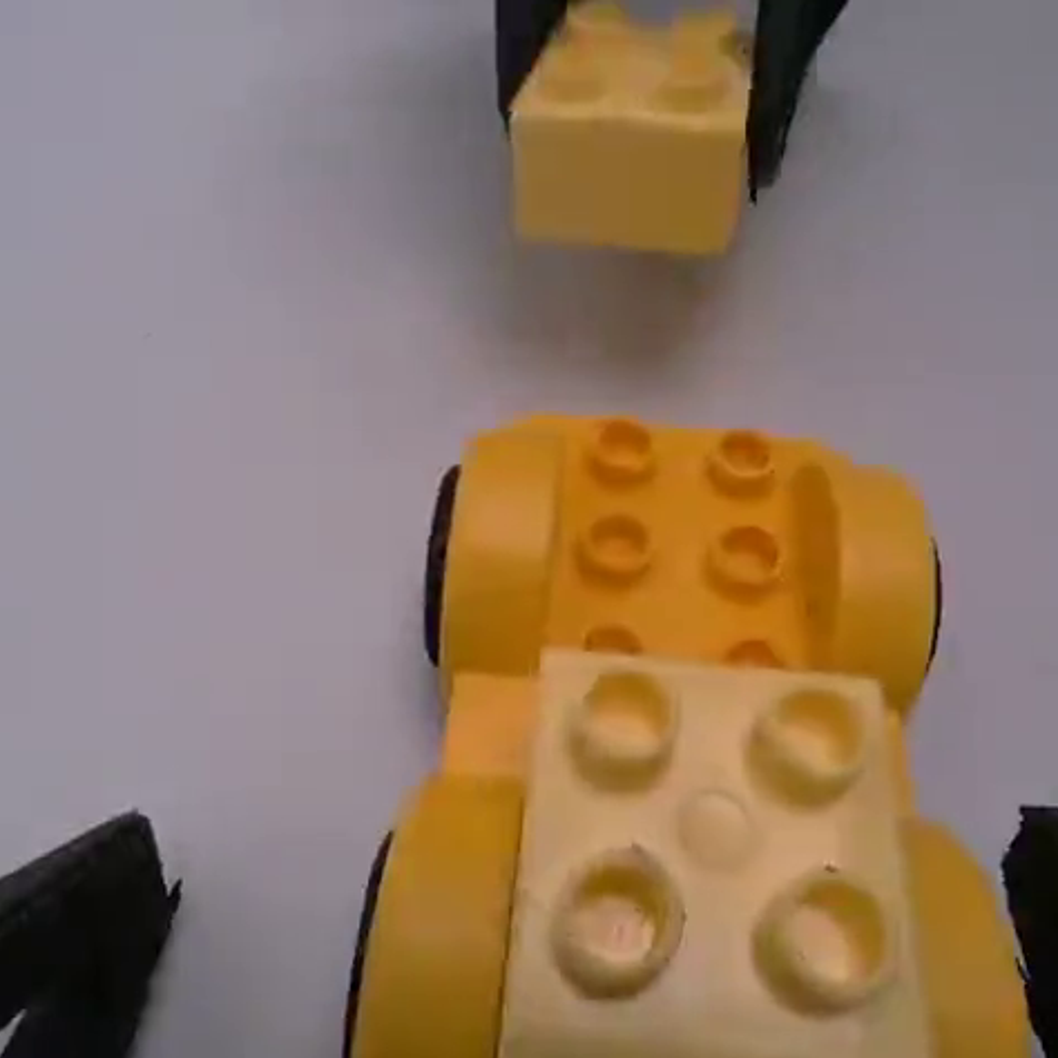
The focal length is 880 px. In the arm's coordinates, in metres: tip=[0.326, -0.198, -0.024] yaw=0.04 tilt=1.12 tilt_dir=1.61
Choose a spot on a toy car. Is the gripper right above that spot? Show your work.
Toy car: at (679, 514)
Going straight down, the gripper lands at: (590, 860)
Error right in the picture ≈ 0.012 m
Error up in the picture ≈ 0.044 m
Picture right, in the arm's axes = (cos(yaw), sin(yaw)) = (cos(0.04), sin(0.04)) = (0.999, 0.040)
Picture up, in the arm's axes = (-sin(yaw), cos(yaw)) = (-0.040, 0.999)
Move = error right × picture right + error up × picture up = 0.012 × (0.999, 0.040) + 0.044 × (-0.040, 0.999) = (0.010, 0.044) m
Target = tip + move = (0.326, -0.198) + (0.010, 0.044) = (0.336, -0.154) m
Length of the move = √(0.010² + 0.044²) = 0.045 m
Lined up (within 0.02 m)? 0.045 ≥ 0.02, so no
